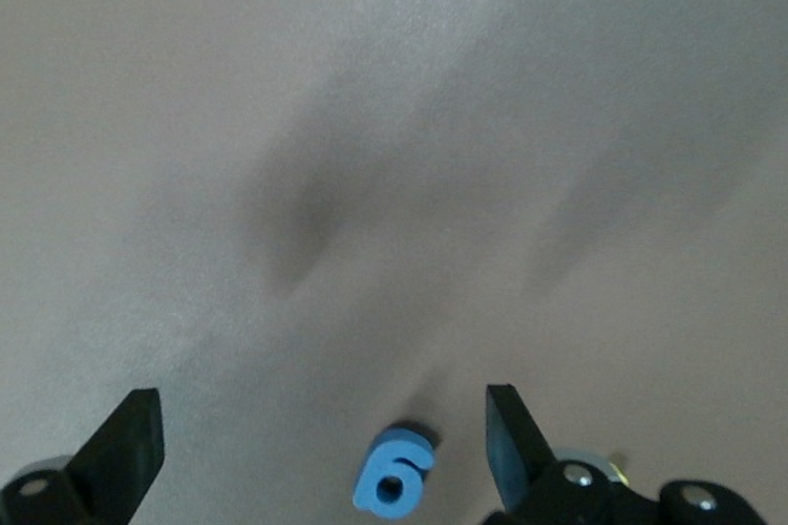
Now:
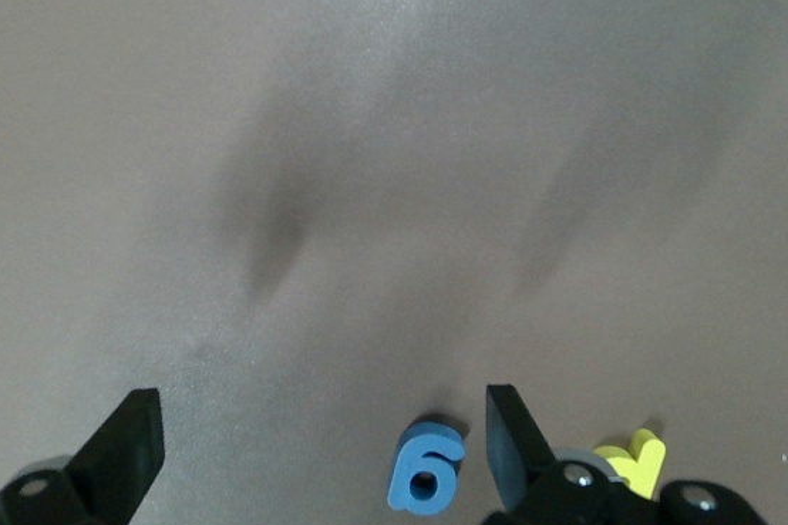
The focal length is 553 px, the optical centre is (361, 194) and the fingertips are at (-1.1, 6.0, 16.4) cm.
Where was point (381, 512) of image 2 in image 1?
[345, 511]
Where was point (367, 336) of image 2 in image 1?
[361, 336]
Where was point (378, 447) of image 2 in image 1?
[350, 447]
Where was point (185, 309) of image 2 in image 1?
[181, 288]
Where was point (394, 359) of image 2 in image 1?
[379, 363]
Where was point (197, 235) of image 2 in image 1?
[202, 218]
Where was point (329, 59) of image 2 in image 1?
[355, 65]
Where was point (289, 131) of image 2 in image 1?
[306, 131]
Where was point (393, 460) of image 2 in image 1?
[363, 461]
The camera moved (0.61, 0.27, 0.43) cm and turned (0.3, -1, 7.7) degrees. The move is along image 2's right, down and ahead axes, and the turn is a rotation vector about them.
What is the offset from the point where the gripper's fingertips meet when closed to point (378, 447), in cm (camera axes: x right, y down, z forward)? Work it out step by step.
Match in image 1: (350, 447)
Lens distortion: small
With the camera's turn undone = (350, 447) rotated by (-0.3, 1, -7.7) degrees = (394, 449)
Parallax in x = 394 - 378 = 16 px
Pixels from centre = 394 - 361 = 33 px
Depth = (focal length * move right - pixels from centre * move ahead) / parallax = (553 * 0.61 - 33 * 0.43) / 16 = (337.33 - 14.19) / 16 = 323.14 / 16 = 20.2 cm
Right of the camera = (x - centre x) * depth / focal length = (378 - 361) * 20.2 / 553 = 0.6 cm
Down from the camera = (y - centre y) * depth / focal length = (447 - 194) * 20.2 / 553 = 9.2 cm
Offset = (right, down, depth) - fingertips = (0.6, 9.2, 20.2) - (-1.1, 6.0, 16.4) = (1.7, 3.2, 3.8) cm
Is that point where the fingertips would close? no
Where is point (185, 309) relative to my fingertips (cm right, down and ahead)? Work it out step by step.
Match in image 1: (181, 288)
Lens distortion: small
With the camera's turn undone = (181, 288) rotated by (-0.3, 1, -7.7) degrees = (206, 313)
Parallax in x = 206 - 185 = 21 px
Pixels from centre = 206 - 361 = -155 px
Depth = (focal length * move right - pixels from centre * move ahead) / parallax = (553 * 0.61 - (-155) * 0.43) / 21 = (337.33 - (-66.65)) / 21 = 403.98 / 21 = 19.2 cm
Right of the camera = (x - centre x) * depth / focal length = (185 - 361) * 19.2 / 553 = -6.1 cm
Down from the camera = (y - centre y) * depth / focal length = (309 - 194) * 19.2 / 553 = 4.0 cm
Offset = (right, down, depth) - fingertips = (-6.1, 4.0, 19.2) - (-1.1, 6.0, 16.4) = (-5.0, -2.0, 2.8) cm
Is that point where the fingertips would close? no
